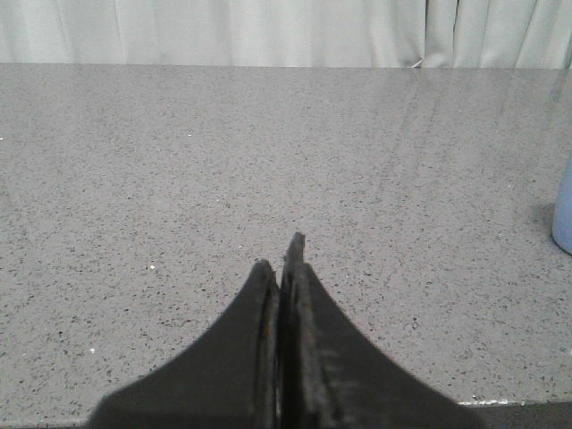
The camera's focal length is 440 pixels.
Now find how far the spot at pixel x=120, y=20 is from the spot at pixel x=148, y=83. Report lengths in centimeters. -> 13.0 centimeters
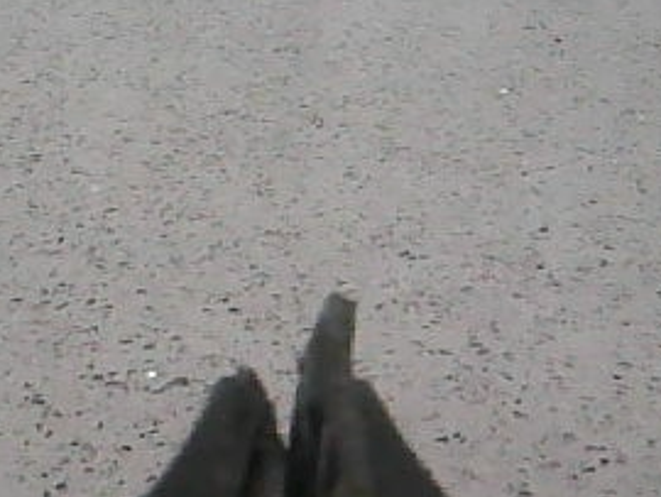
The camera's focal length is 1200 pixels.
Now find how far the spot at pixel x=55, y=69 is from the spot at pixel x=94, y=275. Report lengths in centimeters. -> 13.3 centimeters
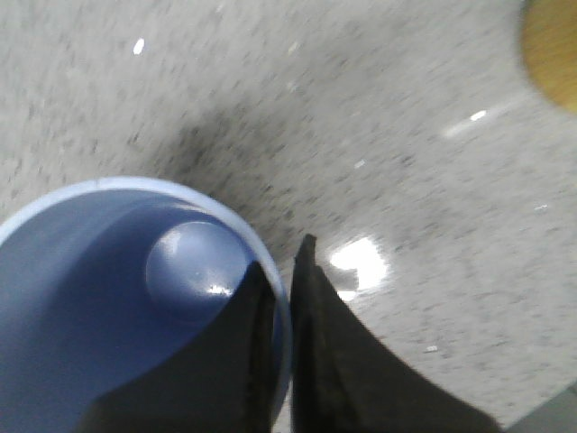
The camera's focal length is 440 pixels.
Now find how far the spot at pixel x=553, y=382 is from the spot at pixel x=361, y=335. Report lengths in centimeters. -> 20.4 centimeters
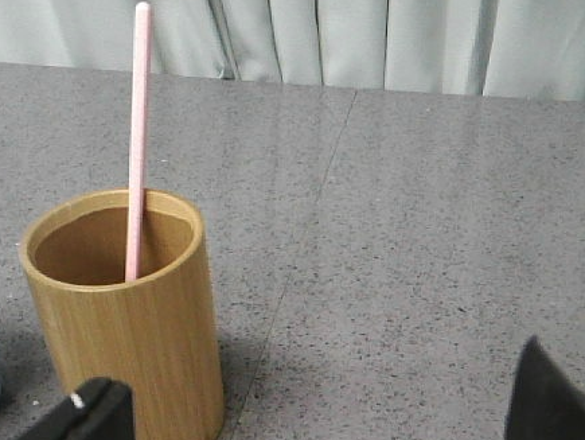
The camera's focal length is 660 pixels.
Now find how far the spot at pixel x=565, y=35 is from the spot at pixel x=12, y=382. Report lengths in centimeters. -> 60.1 centimeters
